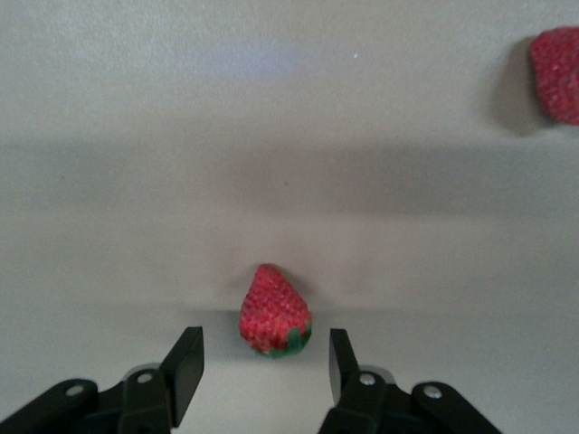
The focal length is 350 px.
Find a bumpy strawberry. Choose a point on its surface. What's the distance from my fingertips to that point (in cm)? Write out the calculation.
Where the fingertips would meet: at (268, 345), depth ≈ 16.4 cm
Bumpy strawberry: at (276, 316), depth ≈ 14.6 cm
Ahead = object depth - fingertip depth = 14.6 - 16.4 = -1.8 cm
Right of the fingertips ≈ 0.4 cm
Down from the fingertips ≈ -1.9 cm
Distance = sqrt(ahead^2 + right^2 + down^2) = sqrt((-1.8)^2 + 0.4^2 + (-1.9)^2) = 2.6 cm
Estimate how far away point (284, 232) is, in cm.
15.4
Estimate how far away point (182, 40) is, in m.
0.132
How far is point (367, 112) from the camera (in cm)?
13.7
